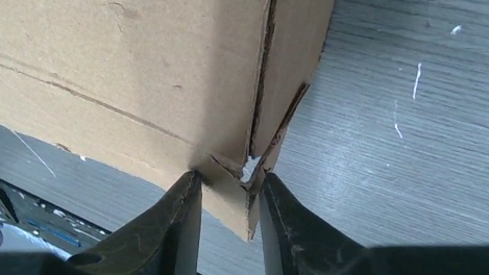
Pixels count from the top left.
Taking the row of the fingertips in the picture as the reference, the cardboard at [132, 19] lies above it.
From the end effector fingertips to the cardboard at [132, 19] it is 0.065 metres.
